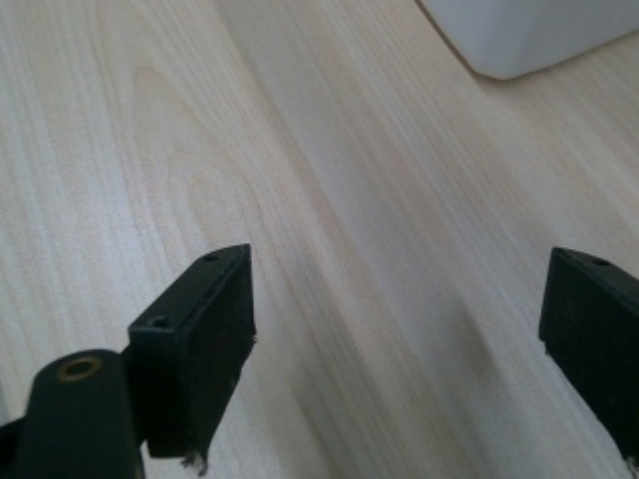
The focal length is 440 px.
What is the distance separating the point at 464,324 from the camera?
0.124 m

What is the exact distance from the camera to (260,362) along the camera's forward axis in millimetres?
124

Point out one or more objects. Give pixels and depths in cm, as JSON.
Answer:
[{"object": "bin", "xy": [542, 34], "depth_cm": 12.7}]

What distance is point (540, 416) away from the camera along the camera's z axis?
0.115 metres

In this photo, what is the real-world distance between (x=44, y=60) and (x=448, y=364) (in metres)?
0.171

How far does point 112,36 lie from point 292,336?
0.127m

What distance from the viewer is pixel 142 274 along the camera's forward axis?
0.442ft

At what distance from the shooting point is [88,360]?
66 millimetres

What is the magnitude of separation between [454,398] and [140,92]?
14.2cm

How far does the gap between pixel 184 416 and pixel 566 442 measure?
0.337ft

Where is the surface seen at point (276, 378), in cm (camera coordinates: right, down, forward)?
(-1.2, 3.9, 12.3)

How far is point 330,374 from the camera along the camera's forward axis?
0.122 metres

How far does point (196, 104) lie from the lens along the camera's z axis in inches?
5.99

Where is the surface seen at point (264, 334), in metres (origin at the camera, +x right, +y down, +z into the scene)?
(-0.015, 0.027, 0.127)

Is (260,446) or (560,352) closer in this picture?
(560,352)

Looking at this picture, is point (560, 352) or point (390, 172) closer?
point (560, 352)

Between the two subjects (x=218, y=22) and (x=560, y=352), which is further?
(x=218, y=22)

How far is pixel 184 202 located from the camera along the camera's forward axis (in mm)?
141
